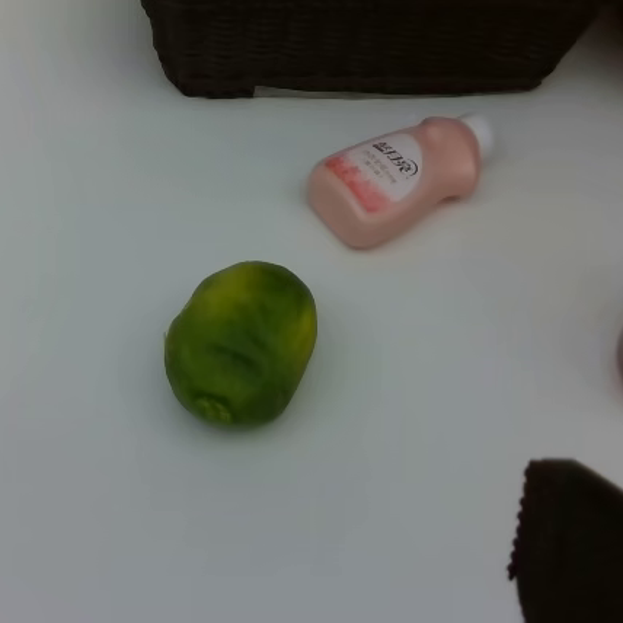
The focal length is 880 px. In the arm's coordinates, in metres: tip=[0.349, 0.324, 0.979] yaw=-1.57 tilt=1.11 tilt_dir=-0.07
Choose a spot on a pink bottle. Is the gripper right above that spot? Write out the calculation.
Pink bottle: pixel (380, 185)
Going straight down, the gripper lands: below the picture
Error right in the picture ≈ 0.106 m
Error up in the picture ≈ 0.257 m
Picture right, in the arm's axes = (cos(yaw), sin(yaw)) = (cos(-1.57), sin(-1.57)) = (0.001, -1.000)
Picture up, in the arm's axes = (-sin(yaw), cos(yaw)) = (1.000, 0.001)
Move = error right * picture right + error up * picture up = 0.106 * (0.001, -1.000) + 0.257 * (1.000, 0.001) = (0.257, -0.106) m
Goal = tip + move = (0.349, 0.324) + (0.257, -0.106) = (0.606, 0.218) m
Length of the move = sqrt(0.257^2 + (-0.106)^2) = 0.278 m
Lined up (within 0.02 m)? 0.278 >= 0.02, so no
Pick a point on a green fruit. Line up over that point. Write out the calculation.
Green fruit: pixel (240, 339)
Going straight down, the gripper lands: below the picture
Error right in the picture ≈ 0.033 m
Error up in the picture ≈ 0.155 m
Picture right, in the arm's axes = (cos(yaw), sin(yaw)) = (cos(-1.57), sin(-1.57)) = (0.001, -1.000)
Picture up, in the arm's axes = (-sin(yaw), cos(yaw)) = (1.000, 0.001)
Move = error right * picture right + error up * picture up = 0.033 * (0.001, -1.000) + 0.155 * (1.000, 0.001) = (0.155, -0.033) m
Goal = tip + move = (0.349, 0.324) + (0.155, -0.033) = (0.504, 0.291) m
Length of the move = sqrt(0.155^2 + (-0.033)^2) = 0.158 m
Lined up before moving (within 0.02 m)? 0.158 >= 0.02, so no
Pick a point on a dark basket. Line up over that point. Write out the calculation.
Dark basket: pixel (309, 8)
Going straight down, the gripper lands: below the picture
Error right in the picture ≈ 0.067 m
Error up in the picture ≈ 0.334 m
Picture right, in the arm's axes = (cos(yaw), sin(yaw)) = (cos(-1.57), sin(-1.57)) = (0.001, -1.000)
Picture up, in the arm's axes = (-sin(yaw), cos(yaw)) = (1.000, 0.001)
Move = error right * picture right + error up * picture up = 0.067 * (0.001, -1.000) + 0.334 * (1.000, 0.001) = (0.334, -0.067) m
Goal = tip + move = (0.349, 0.324) + (0.334, -0.067) = (0.683, 0.257) m
Length of the move = sqrt(0.334^2 + (-0.067)^2) = 0.341 m
Lined up before moving (within 0.02 m)? 0.341 >= 0.02, so no
